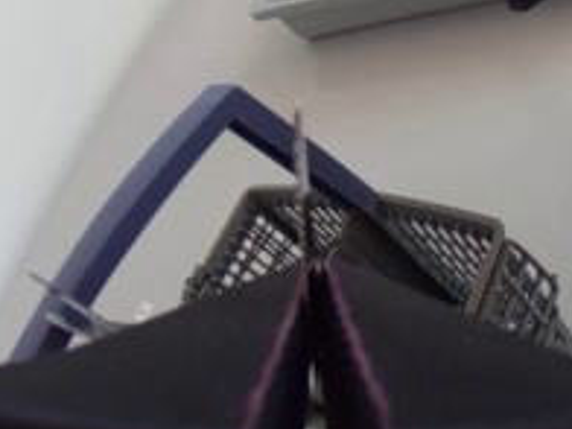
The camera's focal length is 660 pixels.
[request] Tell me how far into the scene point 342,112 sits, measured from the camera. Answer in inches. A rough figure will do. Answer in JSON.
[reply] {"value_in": 21}
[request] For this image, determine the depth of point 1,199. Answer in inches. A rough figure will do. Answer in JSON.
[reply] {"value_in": 29}
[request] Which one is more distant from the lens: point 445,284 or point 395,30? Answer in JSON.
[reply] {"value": "point 395,30"}
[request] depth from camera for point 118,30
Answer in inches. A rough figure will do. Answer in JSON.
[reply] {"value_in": 33}
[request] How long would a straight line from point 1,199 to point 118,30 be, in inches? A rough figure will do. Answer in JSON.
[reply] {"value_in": 11}
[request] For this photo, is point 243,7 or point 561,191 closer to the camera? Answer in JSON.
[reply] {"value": "point 561,191"}
